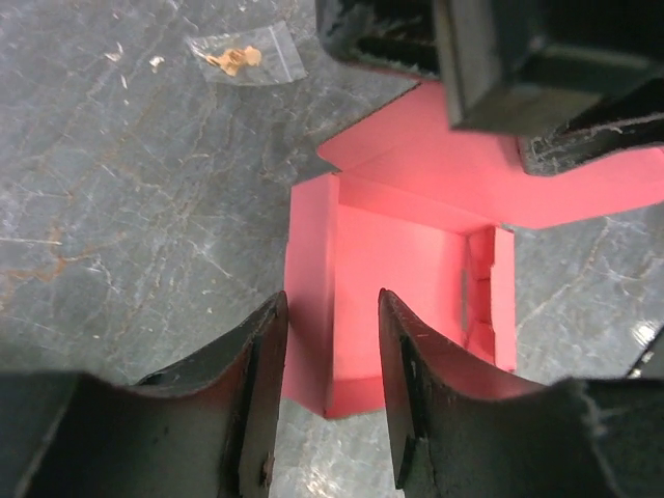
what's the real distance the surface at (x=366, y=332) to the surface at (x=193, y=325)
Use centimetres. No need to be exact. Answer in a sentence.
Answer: Measured in 3D, the distance from the surface at (x=366, y=332) to the surface at (x=193, y=325) is 11 cm.
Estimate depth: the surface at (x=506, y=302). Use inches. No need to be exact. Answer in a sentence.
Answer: Seen from the camera, the surface at (x=506, y=302) lies at a depth of 9 in.
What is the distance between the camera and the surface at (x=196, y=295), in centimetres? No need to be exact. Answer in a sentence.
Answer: The estimated depth of the surface at (x=196, y=295) from the camera is 23 cm.
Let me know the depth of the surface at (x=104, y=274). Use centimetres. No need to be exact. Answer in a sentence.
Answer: The surface at (x=104, y=274) has a depth from the camera of 23 cm.
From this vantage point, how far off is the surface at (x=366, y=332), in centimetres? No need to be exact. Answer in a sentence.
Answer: The surface at (x=366, y=332) has a depth from the camera of 18 cm.
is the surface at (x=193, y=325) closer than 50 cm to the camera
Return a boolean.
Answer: true
